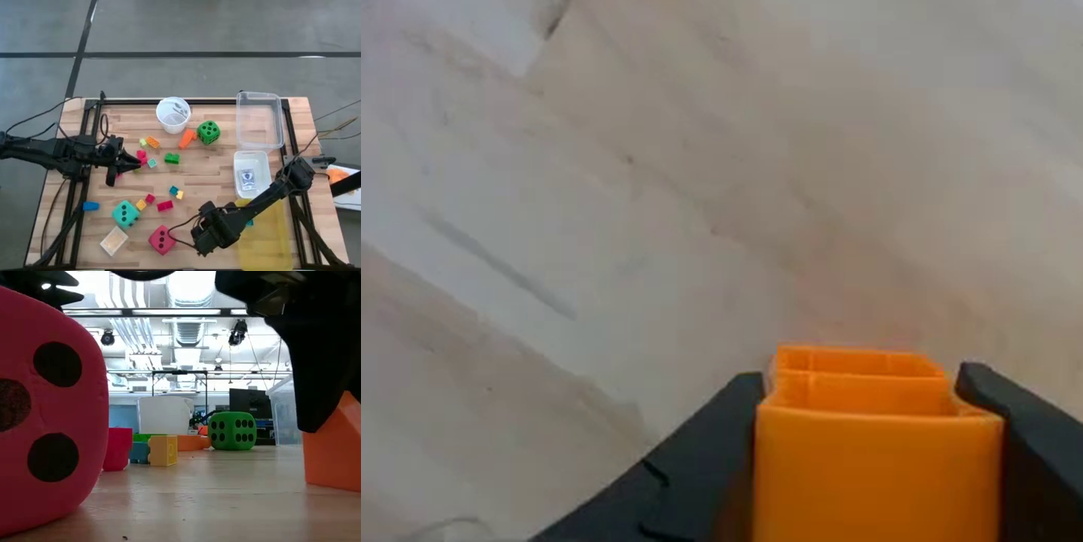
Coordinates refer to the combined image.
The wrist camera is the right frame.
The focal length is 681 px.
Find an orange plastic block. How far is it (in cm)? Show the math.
Position in the image: (871, 482)
Opposite edges: (755, 507), (1000, 513)
Apparent size = sqrt((1000 - 755)**2 + (513 - 507)**2) = 245 px
Physical size ~ 3.0 cm
Depth = focal length * physical size / apparent size = 681 * 3.0 / 245 = 8.3 cm
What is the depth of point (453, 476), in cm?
14.4
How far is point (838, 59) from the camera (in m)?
0.14
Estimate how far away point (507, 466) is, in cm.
14.5
